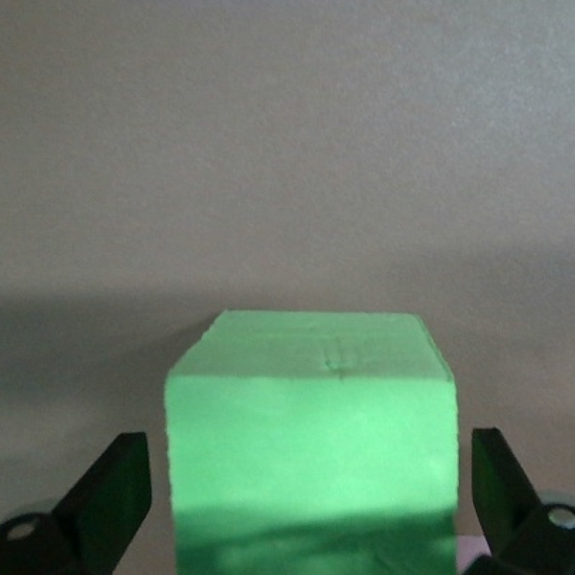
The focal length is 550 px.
From the fingertips, the distance to the green foam cube at x=310, y=442 comes to 6 centimeters.
